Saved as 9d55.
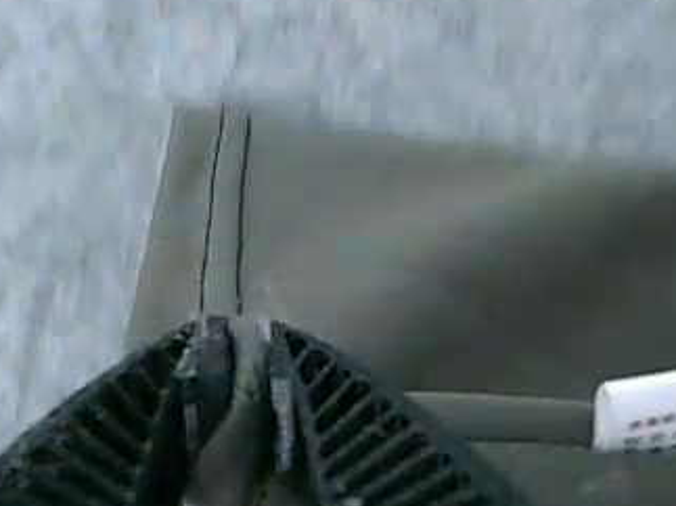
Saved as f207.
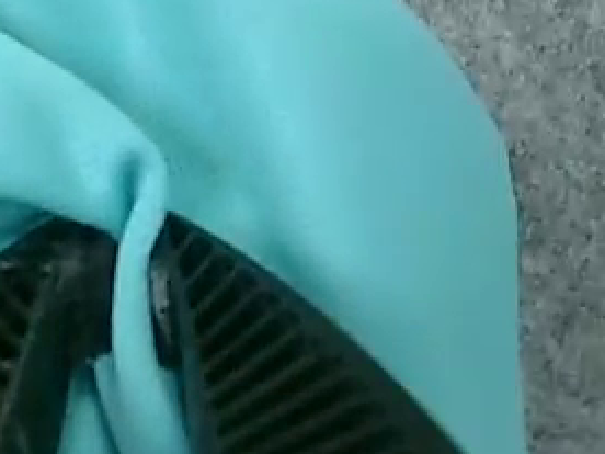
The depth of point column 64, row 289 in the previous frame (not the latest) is 23 centimeters.
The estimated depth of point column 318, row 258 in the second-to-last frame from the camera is 22 centimeters.
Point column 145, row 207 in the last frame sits 13 centimeters from the camera.
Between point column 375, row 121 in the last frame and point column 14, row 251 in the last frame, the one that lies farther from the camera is point column 375, row 121 in the last frame.
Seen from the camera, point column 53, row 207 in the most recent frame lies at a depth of 12 centimeters.
